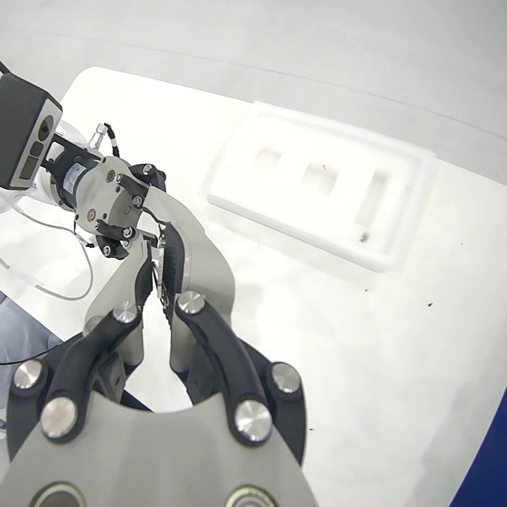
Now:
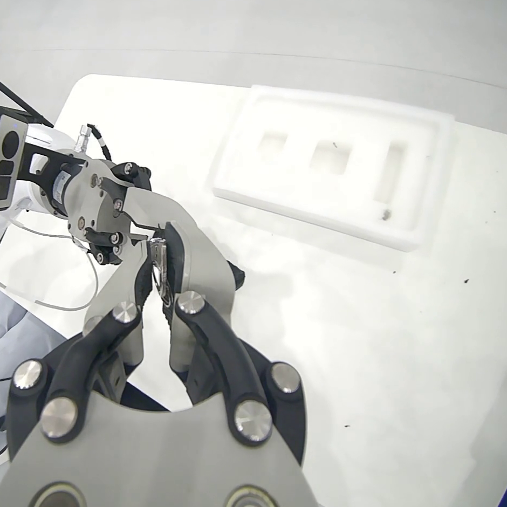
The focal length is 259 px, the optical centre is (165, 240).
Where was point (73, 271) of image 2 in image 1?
[60, 262]
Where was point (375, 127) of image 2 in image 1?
[363, 155]
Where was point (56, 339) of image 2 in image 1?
[37, 330]
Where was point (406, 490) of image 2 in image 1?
[362, 494]
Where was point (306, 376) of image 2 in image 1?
hidden
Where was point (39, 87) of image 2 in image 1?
[37, 71]
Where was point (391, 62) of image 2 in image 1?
[382, 94]
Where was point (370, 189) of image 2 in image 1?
[353, 212]
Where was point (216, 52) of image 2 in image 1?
[219, 61]
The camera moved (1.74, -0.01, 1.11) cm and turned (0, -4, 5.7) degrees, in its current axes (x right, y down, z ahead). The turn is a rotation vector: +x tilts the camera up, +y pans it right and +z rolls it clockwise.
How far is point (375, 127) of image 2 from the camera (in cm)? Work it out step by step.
Match in image 1: (363, 155)
Lens distortion: too large to triangulate
Depth by eye ≈ 37.0 cm
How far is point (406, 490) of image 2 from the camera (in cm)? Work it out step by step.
Match in image 1: (362, 494)
Lens distortion: too large to triangulate
Depth by eye ≈ 28.9 cm
